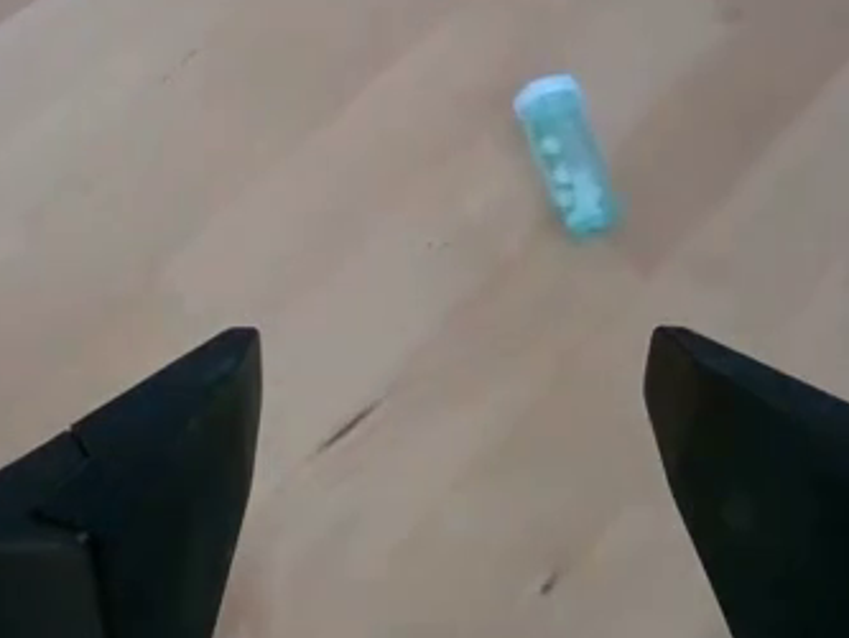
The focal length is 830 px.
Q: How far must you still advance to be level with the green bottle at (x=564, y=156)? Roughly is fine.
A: 24 cm
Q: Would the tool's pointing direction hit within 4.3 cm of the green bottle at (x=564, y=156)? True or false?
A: False
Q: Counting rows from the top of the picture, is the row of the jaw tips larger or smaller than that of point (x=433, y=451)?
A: Smaller
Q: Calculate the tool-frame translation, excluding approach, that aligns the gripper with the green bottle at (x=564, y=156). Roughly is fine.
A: 7 cm right / 3 cm down
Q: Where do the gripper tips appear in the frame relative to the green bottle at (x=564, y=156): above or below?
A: Below
